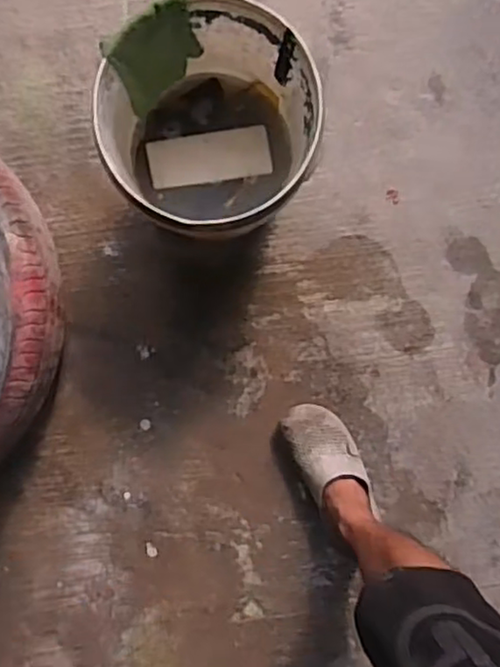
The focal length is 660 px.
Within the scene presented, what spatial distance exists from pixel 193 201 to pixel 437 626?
72.2 cm

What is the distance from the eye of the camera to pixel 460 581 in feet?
2.463

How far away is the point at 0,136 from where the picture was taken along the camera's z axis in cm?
114.3

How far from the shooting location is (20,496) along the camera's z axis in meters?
1.143

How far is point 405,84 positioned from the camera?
118.1 cm

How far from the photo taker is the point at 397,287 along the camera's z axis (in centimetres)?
118.6

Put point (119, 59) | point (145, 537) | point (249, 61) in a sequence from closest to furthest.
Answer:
point (119, 59) < point (249, 61) < point (145, 537)

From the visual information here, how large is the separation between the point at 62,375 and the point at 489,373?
2.487 feet

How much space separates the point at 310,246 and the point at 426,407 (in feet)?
1.165

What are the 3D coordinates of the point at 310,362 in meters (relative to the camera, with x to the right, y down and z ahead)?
(0.107, 0.052, 1.172)

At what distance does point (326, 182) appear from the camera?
1161mm

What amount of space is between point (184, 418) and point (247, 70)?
0.578m

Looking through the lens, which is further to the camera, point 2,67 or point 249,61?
point 2,67

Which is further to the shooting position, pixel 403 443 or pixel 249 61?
pixel 403 443

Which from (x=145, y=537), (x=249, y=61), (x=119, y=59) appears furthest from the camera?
(x=145, y=537)

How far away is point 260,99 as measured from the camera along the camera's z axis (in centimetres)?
105.6

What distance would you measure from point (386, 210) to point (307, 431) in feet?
1.361

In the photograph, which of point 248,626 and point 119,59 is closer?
point 119,59

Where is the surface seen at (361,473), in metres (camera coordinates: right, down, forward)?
(0.190, 0.240, 1.124)

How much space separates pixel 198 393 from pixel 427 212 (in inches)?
20.53

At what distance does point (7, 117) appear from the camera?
3.756 feet

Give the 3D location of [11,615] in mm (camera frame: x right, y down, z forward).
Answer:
(-412, 488, 1135)

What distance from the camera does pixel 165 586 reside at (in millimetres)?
1146
